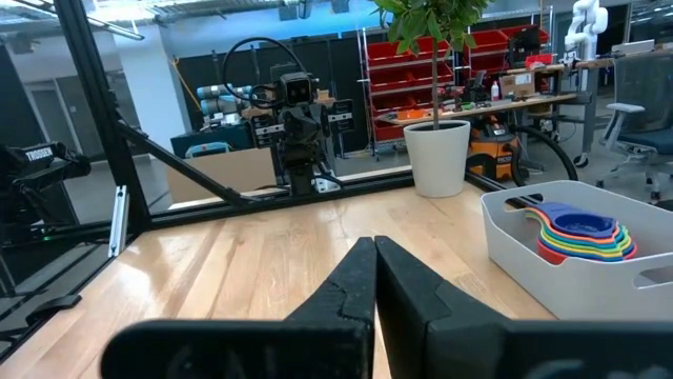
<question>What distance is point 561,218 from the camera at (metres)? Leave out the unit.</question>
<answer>0.370</answer>
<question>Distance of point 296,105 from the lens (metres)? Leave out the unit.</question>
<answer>0.592</answer>
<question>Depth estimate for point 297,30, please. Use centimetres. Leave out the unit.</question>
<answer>433.2</answer>
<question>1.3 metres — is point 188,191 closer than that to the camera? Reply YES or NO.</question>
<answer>NO.</answer>
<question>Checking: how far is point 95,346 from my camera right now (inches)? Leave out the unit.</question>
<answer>15.2</answer>
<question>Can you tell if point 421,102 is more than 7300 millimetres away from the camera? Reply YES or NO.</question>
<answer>NO.</answer>
